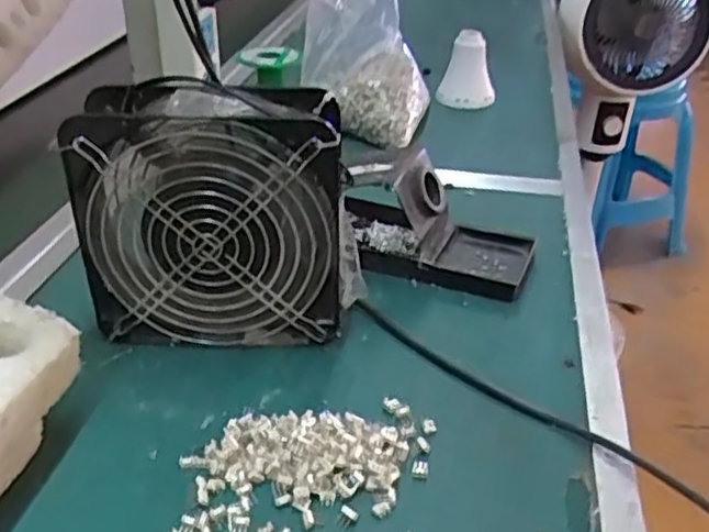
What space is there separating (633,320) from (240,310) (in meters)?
1.464

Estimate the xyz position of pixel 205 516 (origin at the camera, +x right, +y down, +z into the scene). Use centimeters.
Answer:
(-7.0, 11.7, 35.1)

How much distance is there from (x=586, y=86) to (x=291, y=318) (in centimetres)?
100.3

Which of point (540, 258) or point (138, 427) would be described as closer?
point (138, 427)

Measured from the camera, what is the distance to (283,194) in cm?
40.7

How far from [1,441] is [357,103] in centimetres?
47.9

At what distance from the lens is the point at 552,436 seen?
15.68 inches

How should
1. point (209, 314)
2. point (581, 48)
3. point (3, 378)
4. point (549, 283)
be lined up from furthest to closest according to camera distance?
point (581, 48)
point (549, 283)
point (209, 314)
point (3, 378)

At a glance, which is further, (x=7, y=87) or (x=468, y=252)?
(x=7, y=87)

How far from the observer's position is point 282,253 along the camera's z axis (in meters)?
0.427

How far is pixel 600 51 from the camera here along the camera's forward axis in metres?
1.281

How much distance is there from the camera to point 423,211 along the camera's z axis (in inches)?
20.51

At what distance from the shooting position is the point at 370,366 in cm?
44.6

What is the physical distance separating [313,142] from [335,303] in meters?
0.107

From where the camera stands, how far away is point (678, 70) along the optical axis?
131.8 centimetres

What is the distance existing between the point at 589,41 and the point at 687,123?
3.052ft

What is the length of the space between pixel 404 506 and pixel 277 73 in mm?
488

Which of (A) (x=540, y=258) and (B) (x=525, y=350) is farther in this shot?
(A) (x=540, y=258)

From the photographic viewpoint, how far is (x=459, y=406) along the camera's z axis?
1.382 ft

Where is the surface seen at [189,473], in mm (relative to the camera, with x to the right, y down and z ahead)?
(-83, 104, 374)

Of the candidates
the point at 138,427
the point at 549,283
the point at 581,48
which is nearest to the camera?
the point at 138,427

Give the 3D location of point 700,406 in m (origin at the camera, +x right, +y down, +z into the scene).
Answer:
(0.709, 0.287, 1.528)

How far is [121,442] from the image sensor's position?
0.400m
